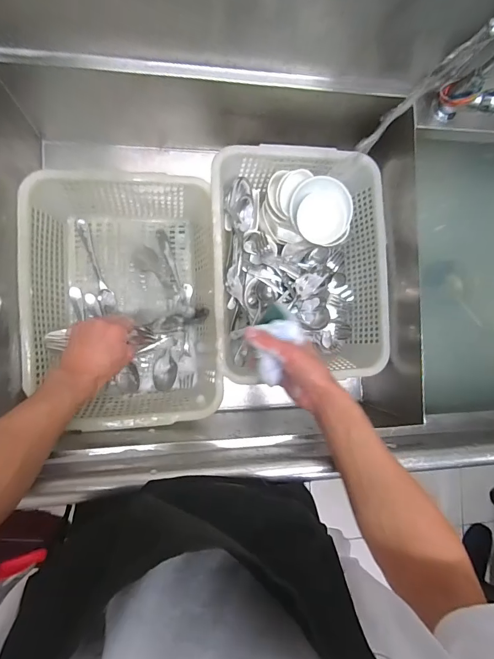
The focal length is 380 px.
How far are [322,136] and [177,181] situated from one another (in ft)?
1.107

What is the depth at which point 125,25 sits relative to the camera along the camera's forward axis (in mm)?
810

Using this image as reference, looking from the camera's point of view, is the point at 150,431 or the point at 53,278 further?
the point at 53,278

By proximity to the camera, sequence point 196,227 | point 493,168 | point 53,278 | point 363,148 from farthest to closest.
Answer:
1. point 493,168
2. point 196,227
3. point 53,278
4. point 363,148

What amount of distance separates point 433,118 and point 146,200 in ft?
1.620

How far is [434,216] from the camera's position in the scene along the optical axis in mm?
950

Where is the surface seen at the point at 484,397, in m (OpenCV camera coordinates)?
(0.488, 0.139, 0.789)

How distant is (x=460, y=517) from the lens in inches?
59.34

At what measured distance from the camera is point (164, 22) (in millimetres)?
824

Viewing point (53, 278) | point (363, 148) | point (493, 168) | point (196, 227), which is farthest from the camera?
point (493, 168)

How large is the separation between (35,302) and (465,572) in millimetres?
638

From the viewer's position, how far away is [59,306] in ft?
2.179

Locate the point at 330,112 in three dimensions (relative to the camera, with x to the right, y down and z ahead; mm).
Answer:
(163, -423, 752)

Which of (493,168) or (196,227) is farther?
(493,168)

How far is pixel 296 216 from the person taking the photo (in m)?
0.678

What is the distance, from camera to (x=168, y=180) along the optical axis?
0.633 m

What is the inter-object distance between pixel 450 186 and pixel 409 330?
46.8cm

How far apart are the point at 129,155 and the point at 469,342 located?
793mm

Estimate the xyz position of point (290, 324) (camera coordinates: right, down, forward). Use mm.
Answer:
(60, -7, 526)

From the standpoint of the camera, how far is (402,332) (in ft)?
2.196

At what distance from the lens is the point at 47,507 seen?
1.298ft

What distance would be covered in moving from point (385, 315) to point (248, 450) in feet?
1.133

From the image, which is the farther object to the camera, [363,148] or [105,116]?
[105,116]
